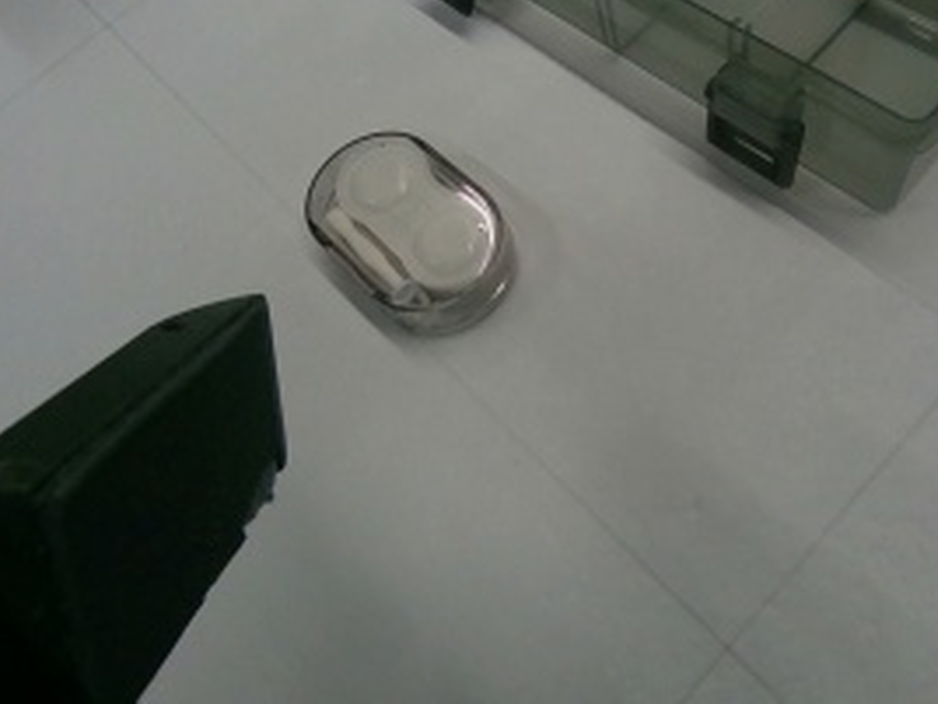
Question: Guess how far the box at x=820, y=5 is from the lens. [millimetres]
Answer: 205 mm

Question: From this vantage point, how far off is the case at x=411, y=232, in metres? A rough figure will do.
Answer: 0.20 m

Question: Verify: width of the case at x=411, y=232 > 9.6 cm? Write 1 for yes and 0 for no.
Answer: 0

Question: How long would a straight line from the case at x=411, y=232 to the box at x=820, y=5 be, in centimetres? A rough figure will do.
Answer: 13 cm

